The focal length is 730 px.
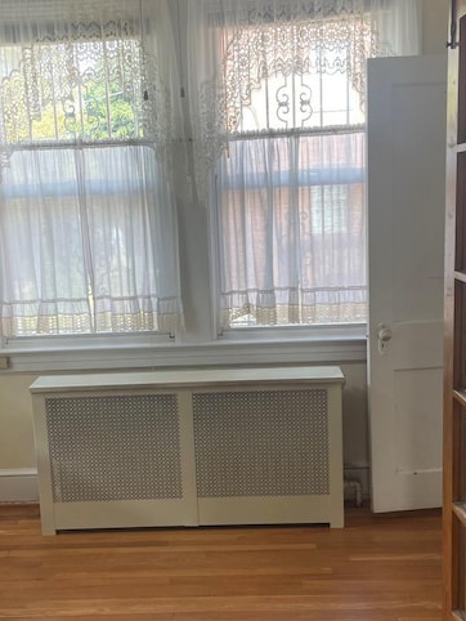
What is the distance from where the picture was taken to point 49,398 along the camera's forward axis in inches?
140

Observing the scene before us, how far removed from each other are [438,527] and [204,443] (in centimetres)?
120

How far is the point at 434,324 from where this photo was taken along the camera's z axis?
347 centimetres

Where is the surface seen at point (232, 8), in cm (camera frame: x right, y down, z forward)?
(0, -145, 359)

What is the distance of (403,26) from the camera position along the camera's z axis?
3.59 metres

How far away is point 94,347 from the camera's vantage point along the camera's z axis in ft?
12.7

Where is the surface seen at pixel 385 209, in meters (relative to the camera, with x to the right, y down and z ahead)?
(0.70, -0.46, 3.42)

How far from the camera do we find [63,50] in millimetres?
3616

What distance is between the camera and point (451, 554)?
2.32m

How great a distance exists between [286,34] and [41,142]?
1307mm

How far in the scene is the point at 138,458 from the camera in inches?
141

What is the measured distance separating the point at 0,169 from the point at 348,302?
189cm

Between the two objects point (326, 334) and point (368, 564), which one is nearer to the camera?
point (368, 564)

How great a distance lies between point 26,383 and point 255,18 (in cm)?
220

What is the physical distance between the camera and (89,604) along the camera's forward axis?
2937 mm

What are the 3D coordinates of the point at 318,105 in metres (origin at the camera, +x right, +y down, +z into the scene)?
(0.41, -0.99, 3.63)

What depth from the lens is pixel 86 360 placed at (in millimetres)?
3881

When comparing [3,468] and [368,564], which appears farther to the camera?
[3,468]

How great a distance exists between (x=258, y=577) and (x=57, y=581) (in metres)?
0.88

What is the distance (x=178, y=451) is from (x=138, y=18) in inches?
82.8
